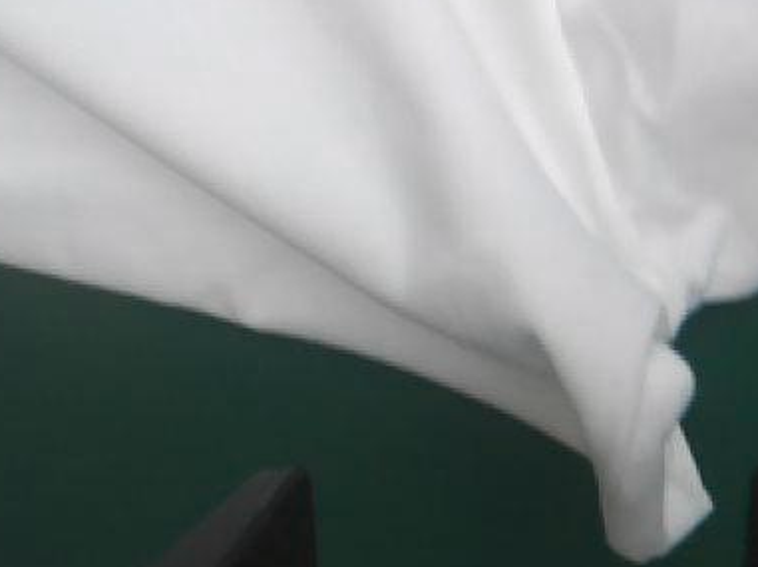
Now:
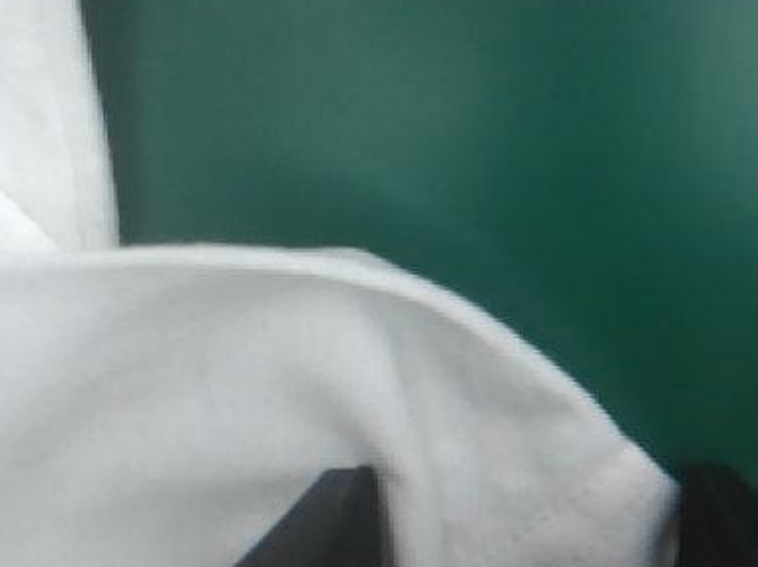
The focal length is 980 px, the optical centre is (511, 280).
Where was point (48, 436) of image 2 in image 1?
out of view
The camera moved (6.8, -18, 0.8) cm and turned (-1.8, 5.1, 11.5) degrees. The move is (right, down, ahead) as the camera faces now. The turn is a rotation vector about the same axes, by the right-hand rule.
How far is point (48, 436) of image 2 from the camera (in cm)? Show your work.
In image 1: out of view, so can't triangulate
Depth ~ 11.8 cm
